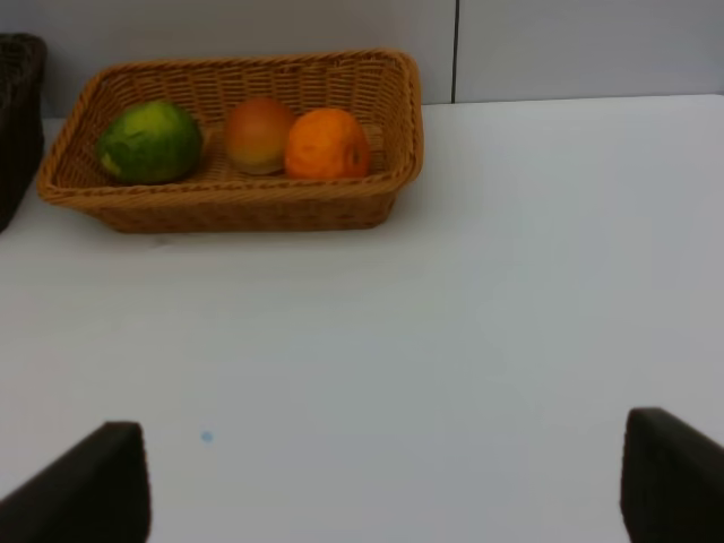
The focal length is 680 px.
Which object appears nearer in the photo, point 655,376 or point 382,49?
point 655,376

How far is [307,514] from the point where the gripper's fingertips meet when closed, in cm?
30.2

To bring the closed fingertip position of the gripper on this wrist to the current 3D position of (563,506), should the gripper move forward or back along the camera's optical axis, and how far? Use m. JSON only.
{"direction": "forward", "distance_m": 0.277}

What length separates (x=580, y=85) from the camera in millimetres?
688

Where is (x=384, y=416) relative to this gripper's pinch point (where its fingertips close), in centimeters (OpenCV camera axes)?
(1.1, 6.0, 32.5)

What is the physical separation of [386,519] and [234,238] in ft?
0.910

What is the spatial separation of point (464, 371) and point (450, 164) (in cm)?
23.9

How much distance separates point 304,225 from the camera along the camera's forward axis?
1.862ft

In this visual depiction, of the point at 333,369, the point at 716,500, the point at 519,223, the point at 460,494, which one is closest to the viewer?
the point at 716,500

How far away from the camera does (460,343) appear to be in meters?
0.485

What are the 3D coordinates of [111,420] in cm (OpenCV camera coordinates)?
(-16.3, 9.4, 45.2)

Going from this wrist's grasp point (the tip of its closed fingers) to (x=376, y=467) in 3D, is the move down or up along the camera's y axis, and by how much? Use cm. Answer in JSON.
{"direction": "down", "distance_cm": 8.6}

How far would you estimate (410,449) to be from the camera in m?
0.427

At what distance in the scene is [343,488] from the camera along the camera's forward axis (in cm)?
41.0

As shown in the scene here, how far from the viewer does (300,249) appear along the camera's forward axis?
1.843ft

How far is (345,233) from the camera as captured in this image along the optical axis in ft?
1.879

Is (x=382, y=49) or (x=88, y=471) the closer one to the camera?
(x=88, y=471)

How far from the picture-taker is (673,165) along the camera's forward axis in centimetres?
61.7

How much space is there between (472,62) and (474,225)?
194mm

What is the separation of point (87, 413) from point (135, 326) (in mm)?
77

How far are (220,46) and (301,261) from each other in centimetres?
25.3

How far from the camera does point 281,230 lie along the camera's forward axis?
0.576m

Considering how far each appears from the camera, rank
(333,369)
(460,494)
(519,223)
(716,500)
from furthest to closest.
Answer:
(519,223) → (333,369) → (460,494) → (716,500)

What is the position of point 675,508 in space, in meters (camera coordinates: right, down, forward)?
(0.047, 0.034, 0.101)

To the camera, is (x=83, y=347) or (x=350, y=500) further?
(x=83, y=347)

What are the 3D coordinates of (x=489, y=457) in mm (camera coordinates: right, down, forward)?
(80, 111, 421)

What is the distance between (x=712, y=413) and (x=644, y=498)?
37.3 centimetres
